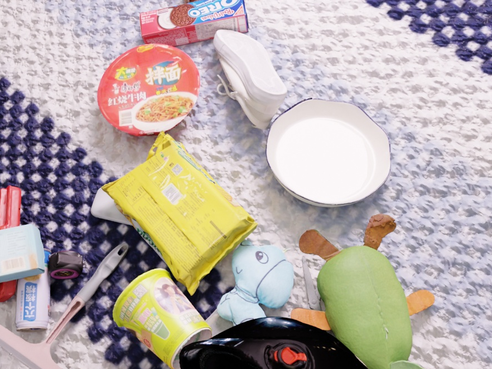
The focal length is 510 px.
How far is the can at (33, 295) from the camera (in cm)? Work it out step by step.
Opposite edges: (44, 250), (43, 328)
Physical span across the view ≈ 13.2 cm
Span in the image = √((44 − 43)² + (328 − 250)²) = 78 px
Depth = focal length × physical span ÷ span in the image = 510 × 13.2 ÷ 78 = 86.3 cm
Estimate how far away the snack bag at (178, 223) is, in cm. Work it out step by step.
Opposite edges: (136, 167), (221, 259)
Physical span across the view ≈ 20.6 cm
Span in the image = √((221 − 136)² + (259 − 167)²) = 125 px
Depth = focal length × physical span ÷ span in the image = 510 × 20.6 ÷ 125 = 84.0 cm
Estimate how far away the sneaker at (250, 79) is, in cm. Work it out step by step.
Opposite edges: (213, 38), (282, 103)
Physical span across the view ≈ 17.3 cm
Span in the image = √((282 − 213)² + (103 − 38)²) = 95 px
Depth = focal length × physical span ÷ span in the image = 510 × 17.3 ÷ 95 = 92.9 cm
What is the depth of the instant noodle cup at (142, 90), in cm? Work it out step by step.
Opposite edges: (97, 90), (199, 90)
Physical span across the view ≈ 18.9 cm
Span in the image = 199 − 97 = 102 px
Depth = focal length × physical span ÷ span in the image = 510 × 18.9 ÷ 102 = 94.5 cm
